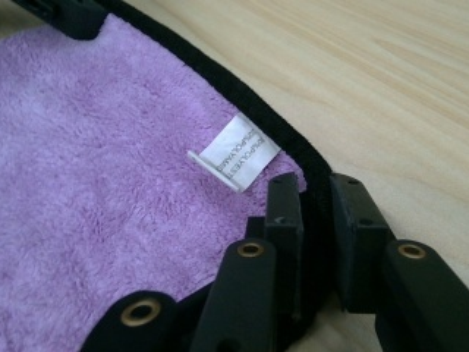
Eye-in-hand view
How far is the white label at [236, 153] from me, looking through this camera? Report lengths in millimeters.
105mm from the camera.

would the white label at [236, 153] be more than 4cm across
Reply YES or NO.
NO.

